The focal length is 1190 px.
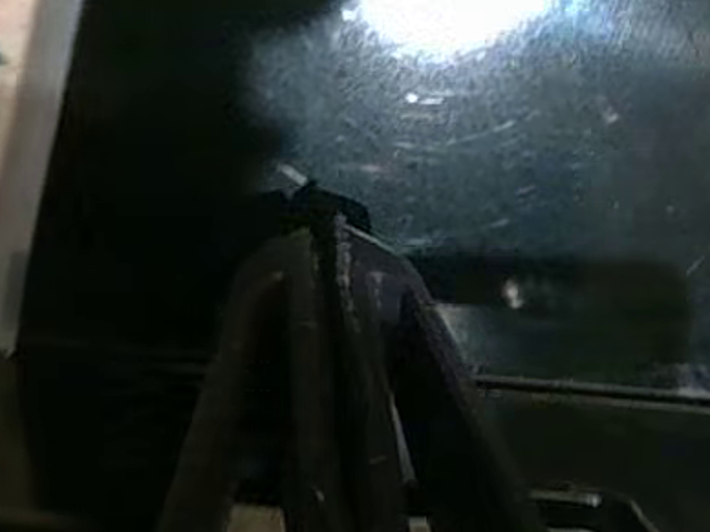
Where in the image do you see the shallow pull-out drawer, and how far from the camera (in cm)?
(699, 28), 16.7 cm

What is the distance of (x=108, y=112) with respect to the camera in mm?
165

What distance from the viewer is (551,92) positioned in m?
0.168

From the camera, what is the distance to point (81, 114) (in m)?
0.165

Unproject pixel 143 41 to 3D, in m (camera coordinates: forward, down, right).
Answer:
(0.162, -0.031, -0.029)

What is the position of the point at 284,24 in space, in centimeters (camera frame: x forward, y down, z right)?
(16.3, -3.2, -1.0)

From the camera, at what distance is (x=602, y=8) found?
16.5 centimetres

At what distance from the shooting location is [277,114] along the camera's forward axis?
16.6 cm

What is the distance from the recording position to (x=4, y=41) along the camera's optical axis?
16.0 cm

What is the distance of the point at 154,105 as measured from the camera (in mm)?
165

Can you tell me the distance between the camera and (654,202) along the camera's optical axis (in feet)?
0.571
